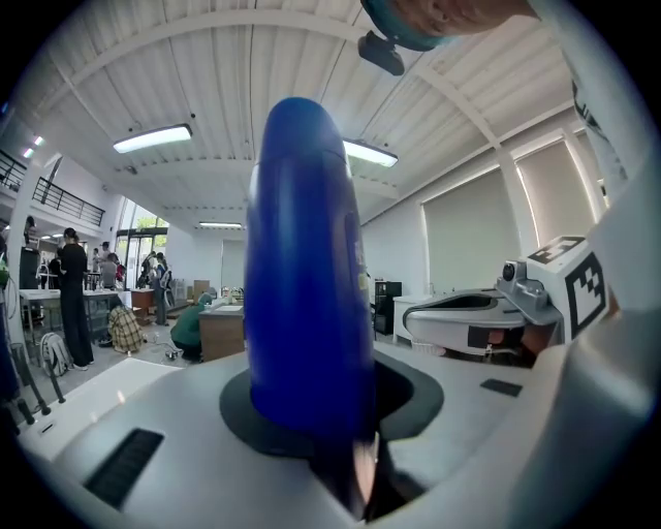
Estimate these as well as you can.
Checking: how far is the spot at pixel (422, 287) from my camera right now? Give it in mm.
2596 mm
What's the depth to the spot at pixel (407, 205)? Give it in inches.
114.9 in
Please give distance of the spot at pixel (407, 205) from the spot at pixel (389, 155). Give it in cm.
161.5 cm
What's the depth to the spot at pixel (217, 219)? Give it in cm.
370.4 cm
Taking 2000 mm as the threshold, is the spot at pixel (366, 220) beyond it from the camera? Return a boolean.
True
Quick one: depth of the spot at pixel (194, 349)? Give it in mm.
1370 mm
